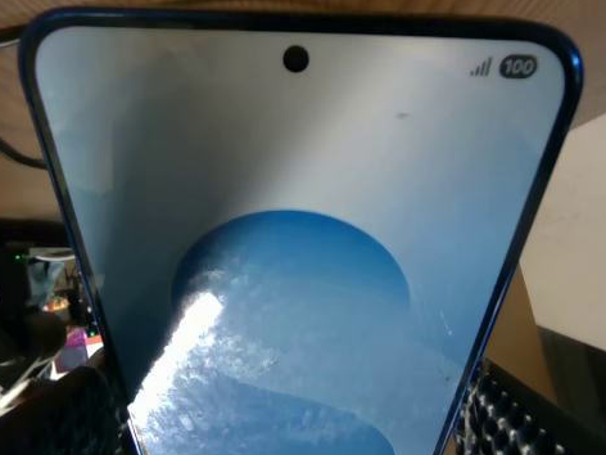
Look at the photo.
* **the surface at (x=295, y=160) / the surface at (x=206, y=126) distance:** 15 millimetres
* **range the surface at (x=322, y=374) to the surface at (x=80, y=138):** 65 millimetres
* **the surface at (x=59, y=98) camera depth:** 64 millimetres
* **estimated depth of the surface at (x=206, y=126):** 66 millimetres
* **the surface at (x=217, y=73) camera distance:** 62 millimetres
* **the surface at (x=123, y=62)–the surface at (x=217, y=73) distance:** 14 millimetres
